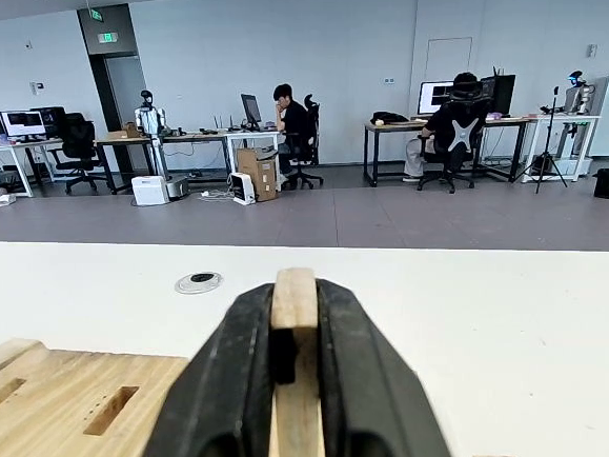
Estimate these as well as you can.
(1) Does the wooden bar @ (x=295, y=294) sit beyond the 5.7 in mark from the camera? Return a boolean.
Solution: False
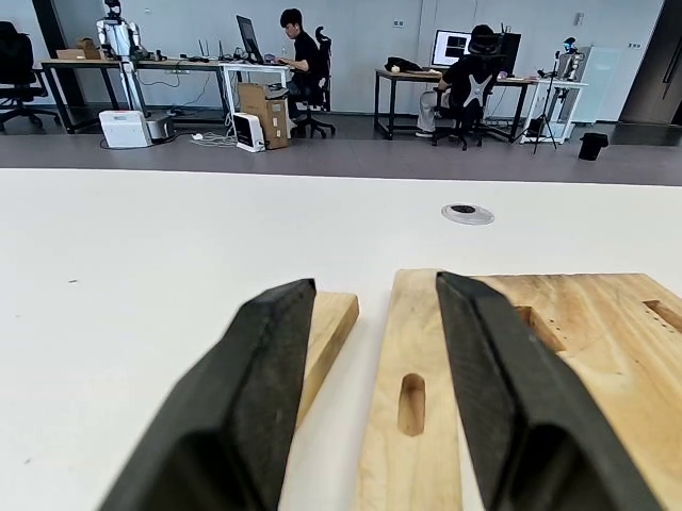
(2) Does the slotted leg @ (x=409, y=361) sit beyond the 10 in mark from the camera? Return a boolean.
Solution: False
